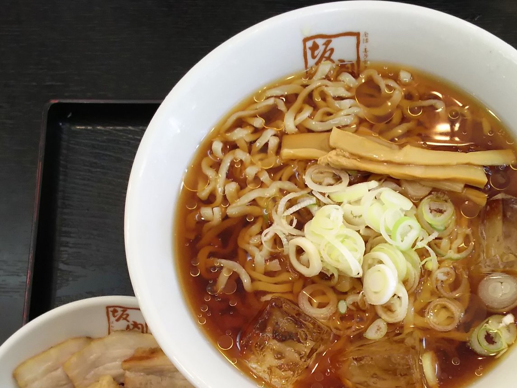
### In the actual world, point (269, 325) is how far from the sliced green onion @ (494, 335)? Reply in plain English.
Looks like 105 mm.

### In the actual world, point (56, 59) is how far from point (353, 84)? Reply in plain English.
Looks like 196 mm.

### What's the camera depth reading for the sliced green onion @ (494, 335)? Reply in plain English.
321 mm from the camera.

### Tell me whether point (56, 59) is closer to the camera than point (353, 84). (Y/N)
N

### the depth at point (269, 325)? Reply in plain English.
Looks like 331 mm.

